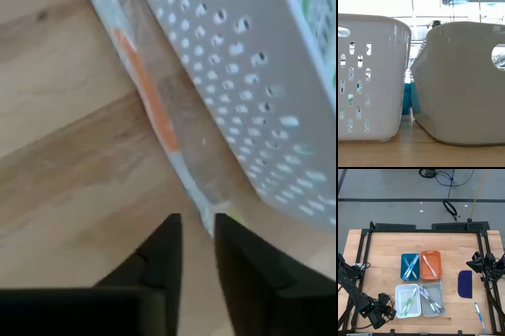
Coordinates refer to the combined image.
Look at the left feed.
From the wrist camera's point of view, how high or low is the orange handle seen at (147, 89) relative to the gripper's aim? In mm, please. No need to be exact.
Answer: up: 42
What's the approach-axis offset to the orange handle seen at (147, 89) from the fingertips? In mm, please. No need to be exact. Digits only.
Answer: 60
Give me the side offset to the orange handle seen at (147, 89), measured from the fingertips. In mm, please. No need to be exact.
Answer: left: 21
